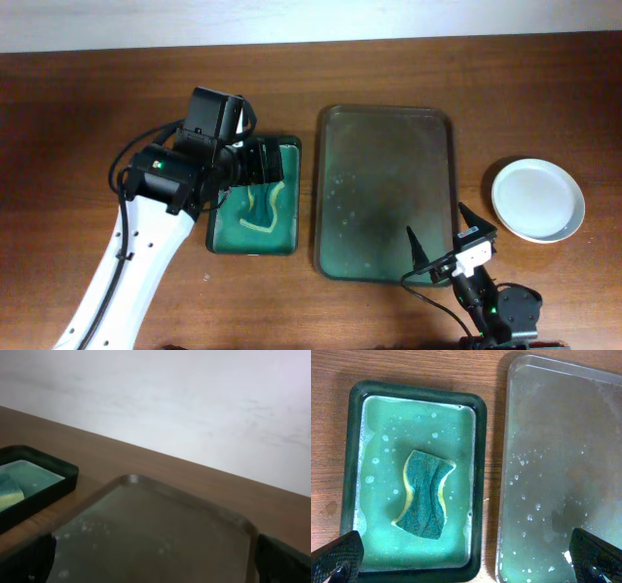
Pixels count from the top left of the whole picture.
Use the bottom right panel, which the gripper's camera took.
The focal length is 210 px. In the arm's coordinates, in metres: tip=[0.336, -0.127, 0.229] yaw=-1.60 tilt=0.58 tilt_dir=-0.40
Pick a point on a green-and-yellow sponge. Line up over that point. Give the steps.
Green-and-yellow sponge: pixel (424, 494)
Spot straight below the gripper: (433, 501)
Offset right in the image ≈ -0.012 m
Offset up in the image ≈ 0.010 m
Image right, in the arm's axes = (cos(yaw), sin(yaw)) = (cos(-1.60), sin(-1.60)) = (-0.029, -1.000)
Image up, in the arm's axes = (-sin(yaw), cos(yaw)) = (1.000, -0.029)
Move = offset right · image right + offset up · image up = -0.012 · (-0.029, -1.000) + 0.010 · (1.000, -0.029) = (0.010, 0.012) m
New position = tip + move = (0.336, -0.127) + (0.010, 0.012) = (0.346, -0.115) m
Distance to move = √(0.010² + 0.012²) = 0.016 m
Lined up before moving (within 0.02 m)? 0.016 < 0.02, so yes
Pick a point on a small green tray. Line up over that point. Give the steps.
Small green tray: pixel (479, 479)
Spot straight below the gripper: (433, 501)
Offset right in the image ≈ 0.070 m
Offset up in the image ≈ 0.032 m
Image right, in the arm's axes = (cos(yaw), sin(yaw)) = (cos(-1.60), sin(-1.60)) = (-0.029, -1.000)
Image up, in the arm's axes = (-sin(yaw), cos(yaw)) = (1.000, -0.029)
Move = offset right · image right + offset up · image up = 0.070 · (-0.029, -1.000) + 0.032 · (1.000, -0.029) = (0.030, -0.071) m
New position = tip + move = (0.336, -0.127) + (0.030, -0.071) = (0.366, -0.198) m
Distance to move = √(0.030² + (-0.071)²) = 0.077 m
Lined up before moving (within 0.02 m)? 0.077 ≥ 0.02, so no
